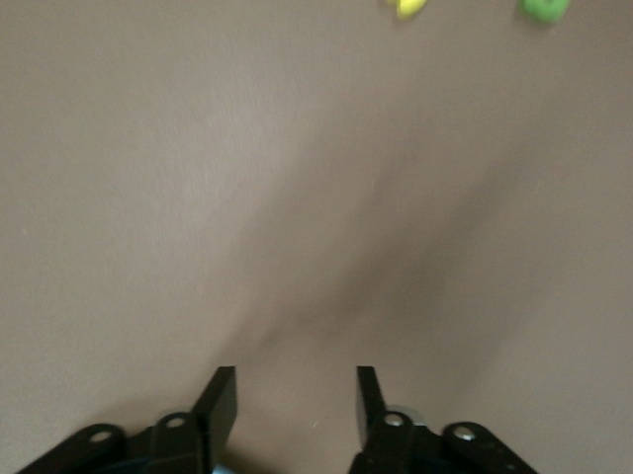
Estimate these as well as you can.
* **measured depth of the surface at column 351, row 96:** 210 millimetres
* **depth reading for the surface at column 485, row 299:** 232 millimetres
* **estimated 3D distance, the surface at column 485, row 117 to the surface at column 195, row 176:** 166 millimetres
* **the surface at column 195, row 176 z-depth:** 211 millimetres
* **the surface at column 90, row 330 camera depth:** 220 millimetres
* **distance from camera to the surface at column 107, row 88:** 202 millimetres
